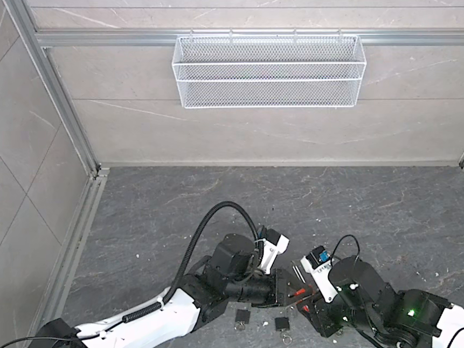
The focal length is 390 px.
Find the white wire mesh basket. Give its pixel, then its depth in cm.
(212, 77), 102.3 cm
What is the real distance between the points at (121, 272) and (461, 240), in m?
0.91
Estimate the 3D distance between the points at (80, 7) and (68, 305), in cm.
69.7
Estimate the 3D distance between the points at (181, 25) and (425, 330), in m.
0.82
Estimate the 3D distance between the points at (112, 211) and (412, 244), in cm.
84.0
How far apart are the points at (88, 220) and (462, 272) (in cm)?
102.3
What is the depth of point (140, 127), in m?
1.15
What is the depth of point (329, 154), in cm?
124.4
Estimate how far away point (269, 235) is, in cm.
76.4
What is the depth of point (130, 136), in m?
1.19
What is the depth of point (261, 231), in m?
0.77
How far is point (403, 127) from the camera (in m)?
1.16
